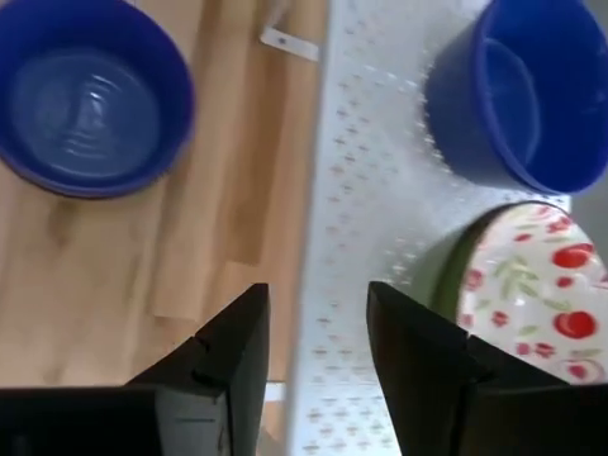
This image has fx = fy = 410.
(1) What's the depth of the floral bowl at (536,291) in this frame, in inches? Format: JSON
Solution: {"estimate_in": 8.9}
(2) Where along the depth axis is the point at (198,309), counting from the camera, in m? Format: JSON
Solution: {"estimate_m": 0.318}
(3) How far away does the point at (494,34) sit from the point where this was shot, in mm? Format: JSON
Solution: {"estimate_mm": 265}
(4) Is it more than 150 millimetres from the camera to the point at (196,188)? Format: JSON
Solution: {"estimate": true}
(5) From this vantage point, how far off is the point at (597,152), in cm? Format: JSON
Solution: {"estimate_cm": 25.2}
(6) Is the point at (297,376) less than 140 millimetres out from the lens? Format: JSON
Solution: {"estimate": false}
